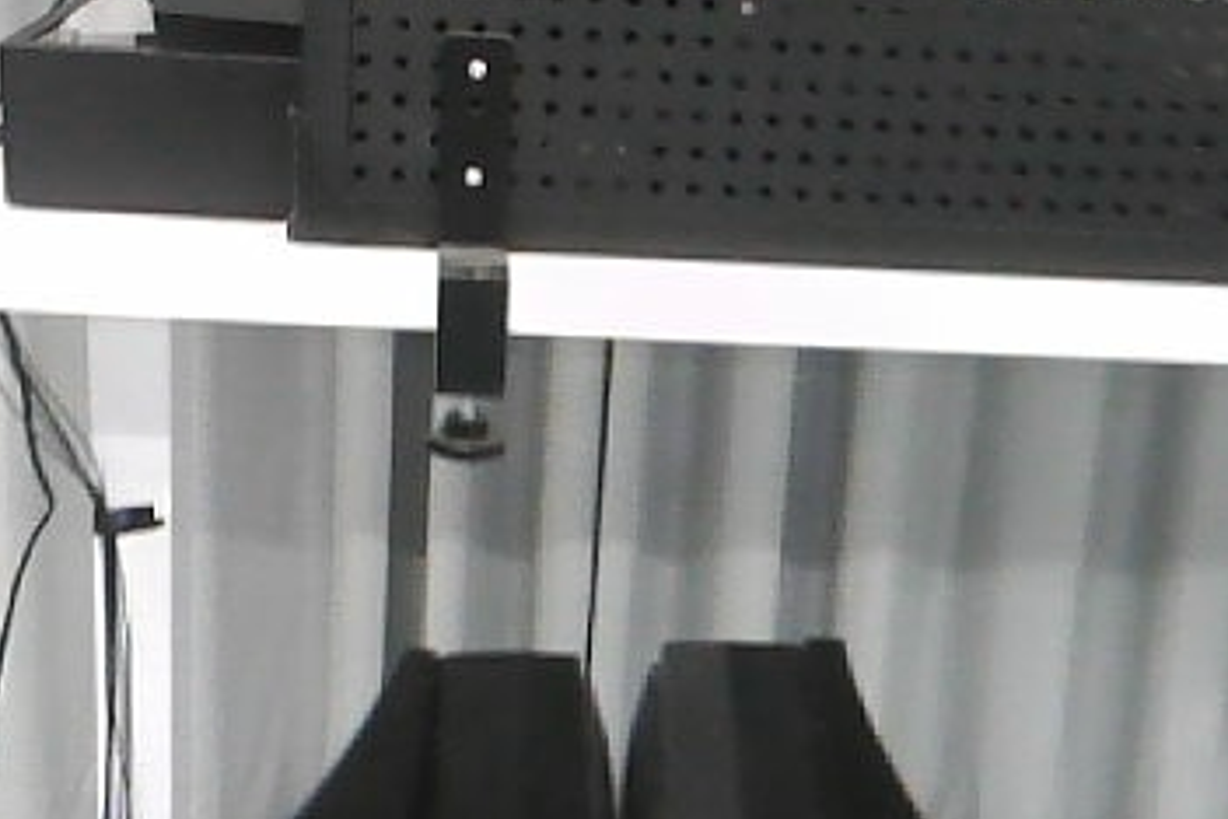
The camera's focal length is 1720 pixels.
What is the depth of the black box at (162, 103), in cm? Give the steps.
Real size: about 12.3 cm
Endpoints: (3, 96), (296, 110)
Size in the image = sqrt((296 - 3)^2 + (110 - 96)^2) = 293 px
Distance from the camera = focal length * real size / size in the image = 1720 * 12.3 / 293 = 72.2 cm
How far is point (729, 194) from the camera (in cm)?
74.0
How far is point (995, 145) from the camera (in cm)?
74.0
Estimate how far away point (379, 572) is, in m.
1.513
